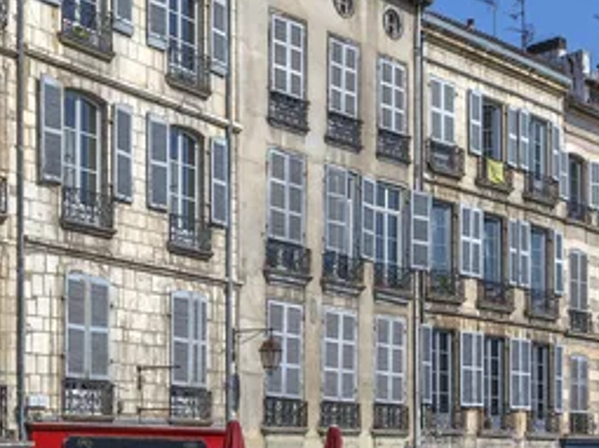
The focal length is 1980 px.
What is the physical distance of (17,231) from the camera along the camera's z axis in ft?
90.1

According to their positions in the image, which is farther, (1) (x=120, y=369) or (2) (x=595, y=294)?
(2) (x=595, y=294)

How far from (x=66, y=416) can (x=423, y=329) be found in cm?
1258

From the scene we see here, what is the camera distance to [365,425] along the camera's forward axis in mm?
37299

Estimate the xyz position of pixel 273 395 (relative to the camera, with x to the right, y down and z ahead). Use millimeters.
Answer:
(-447, 2968, 34409)

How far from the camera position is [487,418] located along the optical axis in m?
42.1

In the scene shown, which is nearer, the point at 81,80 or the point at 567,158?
the point at 81,80

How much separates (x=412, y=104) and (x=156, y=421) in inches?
435

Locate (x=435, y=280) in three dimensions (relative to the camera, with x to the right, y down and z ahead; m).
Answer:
(2.76, 1.14, 40.02)

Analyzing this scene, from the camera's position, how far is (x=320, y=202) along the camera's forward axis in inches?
1430

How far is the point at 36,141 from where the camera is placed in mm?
27931

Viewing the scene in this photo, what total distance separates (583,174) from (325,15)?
41.6 feet

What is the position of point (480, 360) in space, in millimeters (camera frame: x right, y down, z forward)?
(3816, 2871, 41796)

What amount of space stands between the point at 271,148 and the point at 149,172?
418 cm

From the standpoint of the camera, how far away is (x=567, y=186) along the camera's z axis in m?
46.2

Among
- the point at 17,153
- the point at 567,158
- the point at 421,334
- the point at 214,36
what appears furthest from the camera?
the point at 567,158

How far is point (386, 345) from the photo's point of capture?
38298mm

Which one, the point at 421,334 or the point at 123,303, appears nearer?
the point at 123,303

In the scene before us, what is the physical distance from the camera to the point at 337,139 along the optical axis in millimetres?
36773

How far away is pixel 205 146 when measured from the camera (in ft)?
108

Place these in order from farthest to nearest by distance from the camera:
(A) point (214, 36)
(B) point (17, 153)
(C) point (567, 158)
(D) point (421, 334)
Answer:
(C) point (567, 158)
(D) point (421, 334)
(A) point (214, 36)
(B) point (17, 153)

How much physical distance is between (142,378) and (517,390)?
14704 mm

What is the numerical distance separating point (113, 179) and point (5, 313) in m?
3.53
